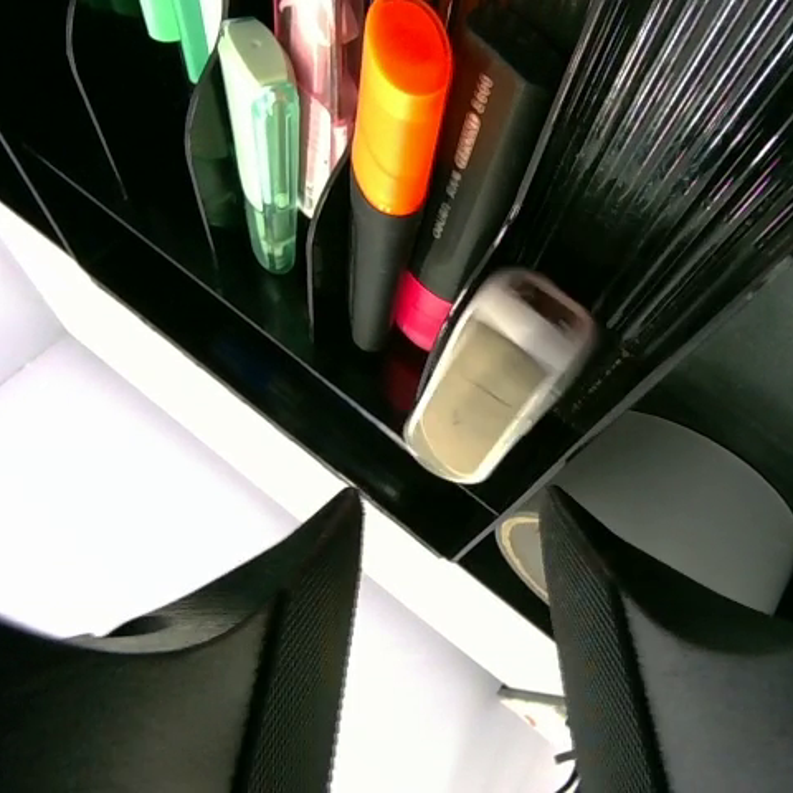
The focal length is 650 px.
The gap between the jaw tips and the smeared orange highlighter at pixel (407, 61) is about 3 inches.
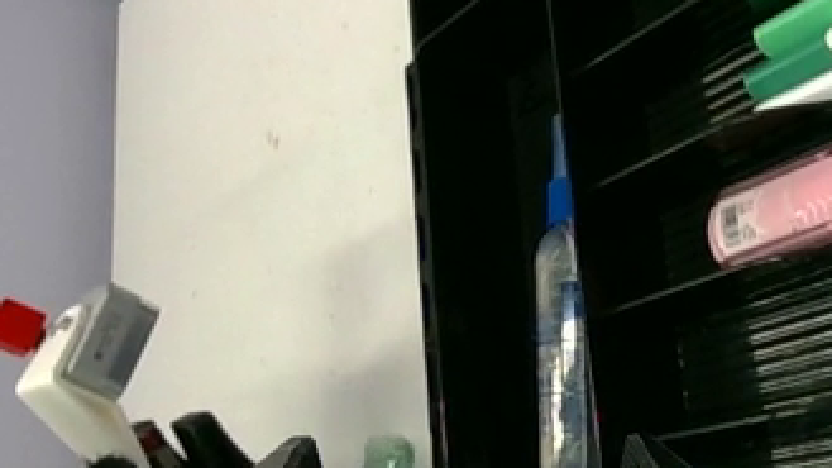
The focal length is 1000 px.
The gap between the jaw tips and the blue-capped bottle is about 8 inches.
